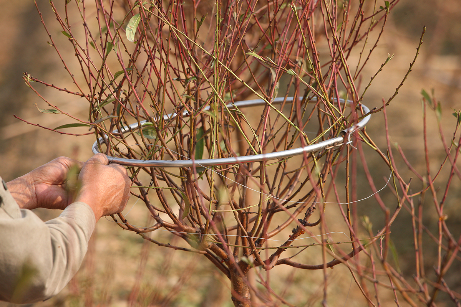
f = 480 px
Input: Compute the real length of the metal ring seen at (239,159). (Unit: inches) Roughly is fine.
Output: 19 inches.
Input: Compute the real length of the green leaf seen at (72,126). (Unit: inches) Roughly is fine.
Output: 3 inches.
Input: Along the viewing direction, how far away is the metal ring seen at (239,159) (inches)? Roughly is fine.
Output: 32 inches.
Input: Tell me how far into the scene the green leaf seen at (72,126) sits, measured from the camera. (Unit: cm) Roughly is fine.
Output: 92 centimetres.
